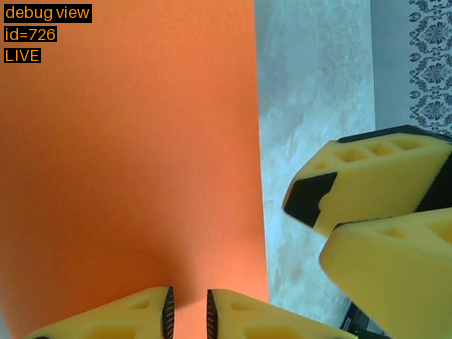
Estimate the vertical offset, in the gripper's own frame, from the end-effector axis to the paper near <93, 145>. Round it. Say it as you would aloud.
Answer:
Up by five centimetres
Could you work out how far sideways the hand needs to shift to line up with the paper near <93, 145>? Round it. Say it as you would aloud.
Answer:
Left by two centimetres
